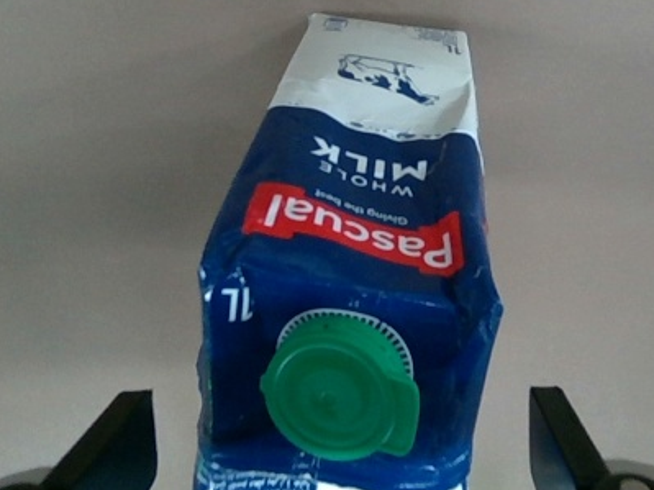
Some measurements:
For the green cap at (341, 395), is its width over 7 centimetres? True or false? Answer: false
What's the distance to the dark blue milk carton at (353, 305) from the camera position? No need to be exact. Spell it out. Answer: fourteen centimetres
